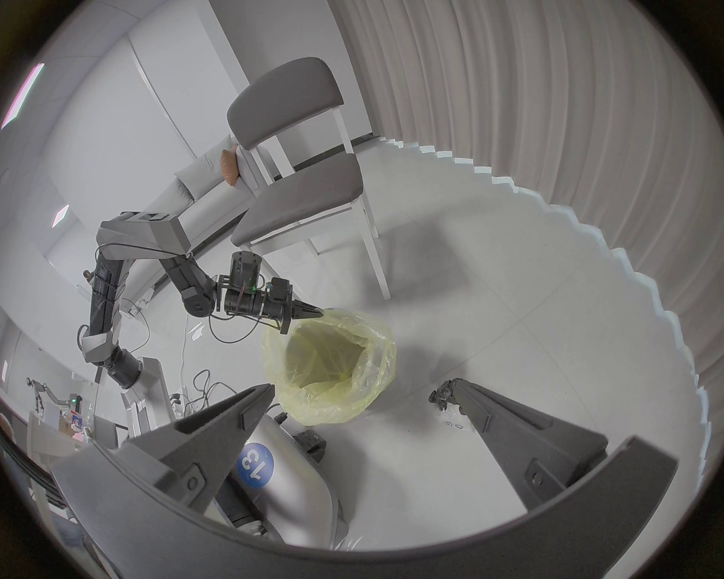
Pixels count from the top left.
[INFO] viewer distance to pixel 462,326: 57.6 centimeters.
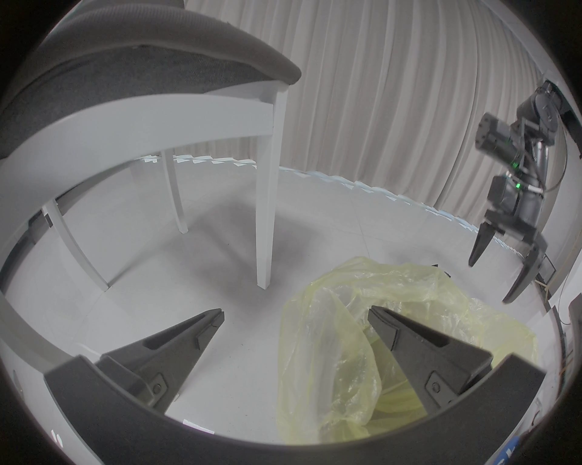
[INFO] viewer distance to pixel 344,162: 108.6 centimeters.
